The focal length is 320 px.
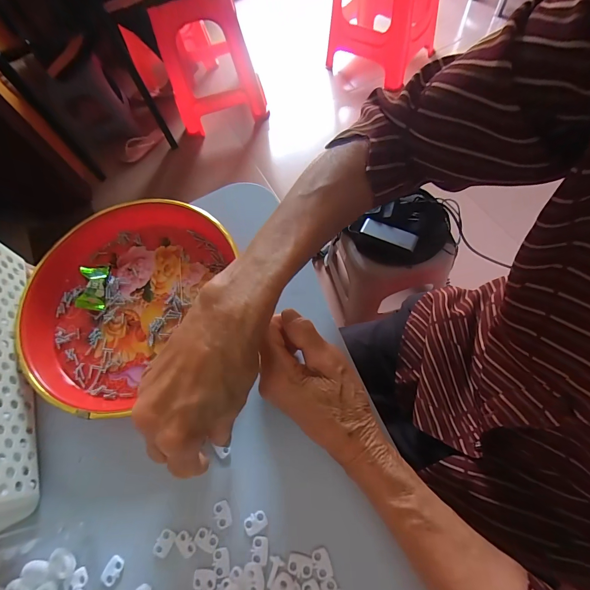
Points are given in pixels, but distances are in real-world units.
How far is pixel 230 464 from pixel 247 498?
0.029 metres

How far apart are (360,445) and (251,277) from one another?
0.453ft

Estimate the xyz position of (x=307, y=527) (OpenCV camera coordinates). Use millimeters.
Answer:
(9, 179, 245)

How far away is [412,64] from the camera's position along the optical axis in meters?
1.444

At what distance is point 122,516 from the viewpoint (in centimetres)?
26.4

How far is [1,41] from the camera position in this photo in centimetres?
122.5

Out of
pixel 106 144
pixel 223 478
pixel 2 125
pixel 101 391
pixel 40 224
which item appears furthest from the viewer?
pixel 106 144

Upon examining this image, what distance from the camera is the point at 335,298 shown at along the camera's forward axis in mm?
1029

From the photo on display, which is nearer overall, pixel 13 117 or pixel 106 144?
pixel 13 117

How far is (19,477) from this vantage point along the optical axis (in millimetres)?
256

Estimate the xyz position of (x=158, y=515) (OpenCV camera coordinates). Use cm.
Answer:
(-11.2, 18.1, 26.1)

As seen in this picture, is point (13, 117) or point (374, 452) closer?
point (374, 452)

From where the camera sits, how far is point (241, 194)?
0.390m

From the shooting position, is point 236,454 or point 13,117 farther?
point 13,117

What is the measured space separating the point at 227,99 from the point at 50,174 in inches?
32.63

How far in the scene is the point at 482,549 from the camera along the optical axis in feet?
0.669

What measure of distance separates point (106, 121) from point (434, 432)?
1883 millimetres

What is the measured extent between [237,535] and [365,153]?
313mm

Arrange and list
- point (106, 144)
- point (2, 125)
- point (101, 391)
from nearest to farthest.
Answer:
point (101, 391) → point (2, 125) → point (106, 144)

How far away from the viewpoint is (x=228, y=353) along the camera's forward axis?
7.83 inches

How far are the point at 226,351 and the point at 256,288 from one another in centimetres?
4.4

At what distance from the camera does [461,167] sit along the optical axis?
0.242 meters

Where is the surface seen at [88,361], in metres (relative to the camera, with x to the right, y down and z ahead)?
(-0.203, 0.065, 0.313)
